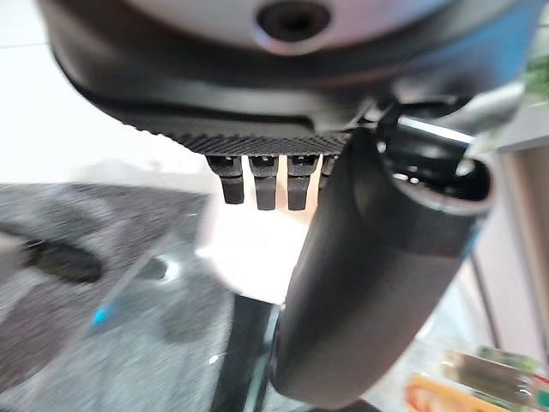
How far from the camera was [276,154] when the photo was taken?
0.273ft

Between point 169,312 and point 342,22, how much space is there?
26.23 inches

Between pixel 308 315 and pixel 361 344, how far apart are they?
0.052 feet

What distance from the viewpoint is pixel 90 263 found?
1.739 ft

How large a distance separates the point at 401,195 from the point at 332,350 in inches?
1.97

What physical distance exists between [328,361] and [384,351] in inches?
0.68

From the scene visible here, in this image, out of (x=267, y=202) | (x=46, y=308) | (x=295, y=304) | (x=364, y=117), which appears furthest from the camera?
(x=46, y=308)

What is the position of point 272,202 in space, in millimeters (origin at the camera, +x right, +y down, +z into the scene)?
(-10, -9, 173)

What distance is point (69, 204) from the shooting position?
1.740 ft

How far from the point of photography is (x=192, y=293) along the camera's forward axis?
0.609 m

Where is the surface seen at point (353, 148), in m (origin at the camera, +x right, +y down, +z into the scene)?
(0.015, -0.015, 0.058)

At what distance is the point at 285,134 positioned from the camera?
6.5cm

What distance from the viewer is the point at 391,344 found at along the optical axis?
0.070 meters

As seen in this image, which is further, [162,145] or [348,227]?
[162,145]

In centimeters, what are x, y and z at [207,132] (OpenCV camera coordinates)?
(-2.0, -2.1, 6.4)

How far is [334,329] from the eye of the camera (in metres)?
0.070

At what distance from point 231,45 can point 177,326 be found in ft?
2.158

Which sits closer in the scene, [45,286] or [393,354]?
[393,354]

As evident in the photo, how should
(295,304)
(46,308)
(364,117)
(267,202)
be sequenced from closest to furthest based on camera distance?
(364,117)
(295,304)
(267,202)
(46,308)

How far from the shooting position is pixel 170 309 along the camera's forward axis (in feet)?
1.946

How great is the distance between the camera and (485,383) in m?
0.505

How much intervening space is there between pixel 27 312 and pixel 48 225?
16.7cm

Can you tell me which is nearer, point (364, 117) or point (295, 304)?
point (364, 117)
